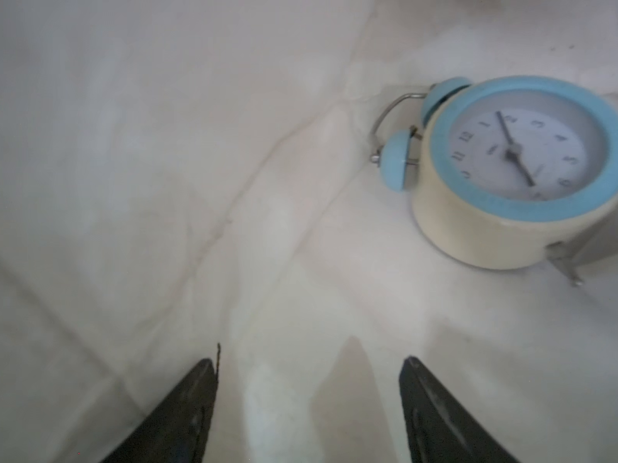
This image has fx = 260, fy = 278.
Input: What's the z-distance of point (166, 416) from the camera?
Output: 0.068 metres
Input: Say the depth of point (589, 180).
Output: 0.106 metres
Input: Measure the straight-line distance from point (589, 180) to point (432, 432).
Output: 0.111 metres
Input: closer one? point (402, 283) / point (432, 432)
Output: point (432, 432)
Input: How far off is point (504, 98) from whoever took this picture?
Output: 0.125 metres
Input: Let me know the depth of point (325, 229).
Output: 0.169 metres
